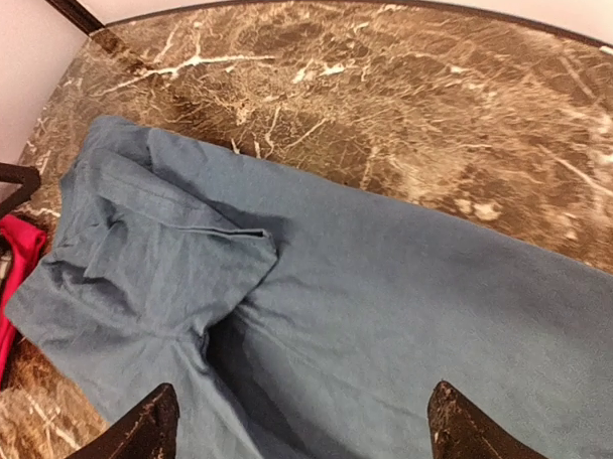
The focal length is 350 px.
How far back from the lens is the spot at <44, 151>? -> Estimated at 398 millimetres.
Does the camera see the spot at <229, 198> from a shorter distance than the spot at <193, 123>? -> Yes.
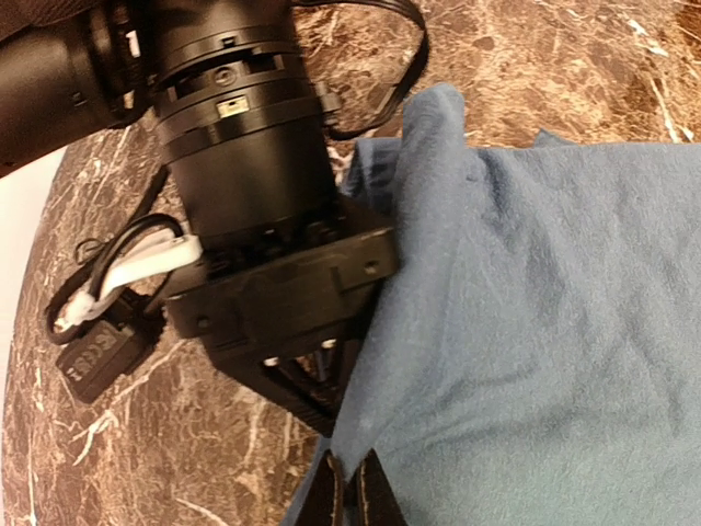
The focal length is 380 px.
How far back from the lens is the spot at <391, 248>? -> Estimated at 98 millimetres.
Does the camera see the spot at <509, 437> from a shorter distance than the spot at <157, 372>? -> Yes.
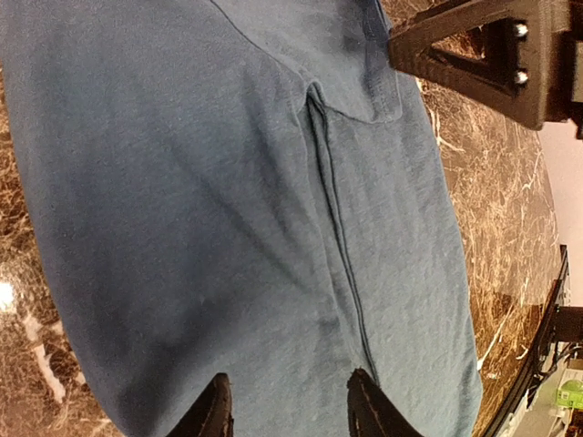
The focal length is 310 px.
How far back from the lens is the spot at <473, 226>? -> Estimated at 241 millimetres.
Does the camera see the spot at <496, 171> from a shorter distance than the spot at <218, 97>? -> No.
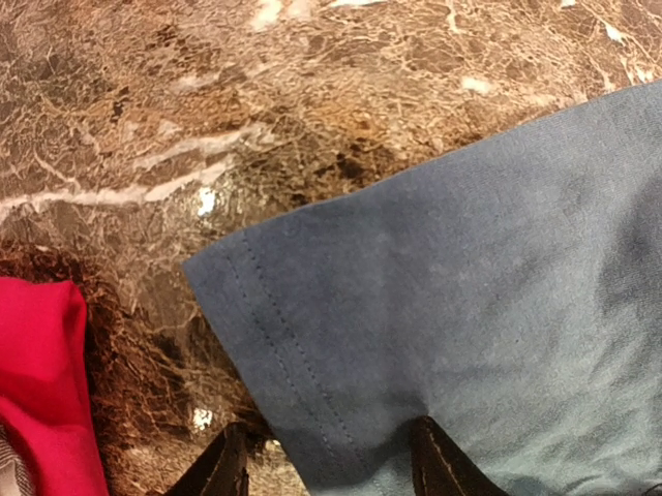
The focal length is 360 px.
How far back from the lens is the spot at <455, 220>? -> Estimated at 85 millimetres.
